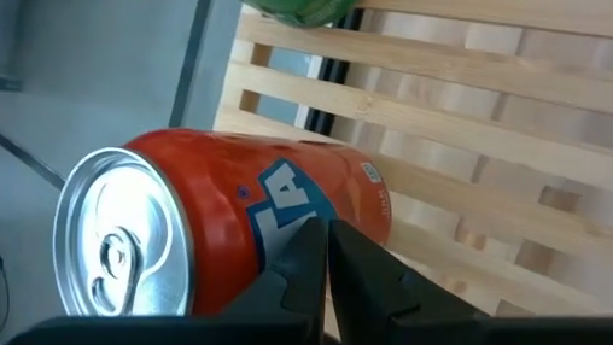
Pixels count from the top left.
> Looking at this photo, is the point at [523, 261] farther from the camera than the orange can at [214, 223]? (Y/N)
Y.
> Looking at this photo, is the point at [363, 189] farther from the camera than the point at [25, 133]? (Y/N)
N.
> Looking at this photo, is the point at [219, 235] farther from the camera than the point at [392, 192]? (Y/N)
N.
